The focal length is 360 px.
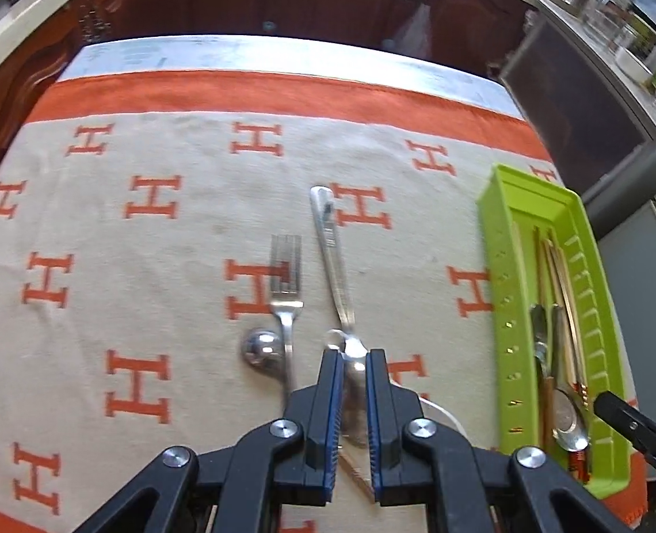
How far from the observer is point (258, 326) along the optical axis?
0.234m

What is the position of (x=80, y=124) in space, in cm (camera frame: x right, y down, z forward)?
(-26.4, -14.7, 28.4)

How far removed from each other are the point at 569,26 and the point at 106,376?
1116 mm

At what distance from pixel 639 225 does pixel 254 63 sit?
76.3cm

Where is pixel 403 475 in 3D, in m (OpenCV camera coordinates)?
(0.016, 0.047, 0.068)

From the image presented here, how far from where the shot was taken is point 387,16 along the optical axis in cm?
83.2

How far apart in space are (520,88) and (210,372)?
43.45 inches

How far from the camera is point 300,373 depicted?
8.84 inches

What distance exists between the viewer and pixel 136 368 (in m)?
0.203

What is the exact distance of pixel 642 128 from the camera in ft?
1.536

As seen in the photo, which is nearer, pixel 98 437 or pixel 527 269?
pixel 98 437

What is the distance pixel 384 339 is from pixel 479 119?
329mm

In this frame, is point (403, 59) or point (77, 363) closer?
point (77, 363)

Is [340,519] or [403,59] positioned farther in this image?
[403,59]

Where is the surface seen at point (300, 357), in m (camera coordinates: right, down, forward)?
(-0.019, 0.060, 0.229)

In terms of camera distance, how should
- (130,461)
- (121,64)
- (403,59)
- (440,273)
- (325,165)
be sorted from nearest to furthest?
(130,461) < (440,273) < (325,165) < (121,64) < (403,59)

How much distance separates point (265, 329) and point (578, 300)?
29.2cm

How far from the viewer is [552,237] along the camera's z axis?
32.5 cm

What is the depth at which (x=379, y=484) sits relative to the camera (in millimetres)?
66

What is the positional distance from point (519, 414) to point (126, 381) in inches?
10.55

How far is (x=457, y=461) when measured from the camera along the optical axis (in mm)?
65

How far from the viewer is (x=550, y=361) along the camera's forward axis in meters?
0.251

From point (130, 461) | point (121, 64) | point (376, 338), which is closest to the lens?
point (130, 461)
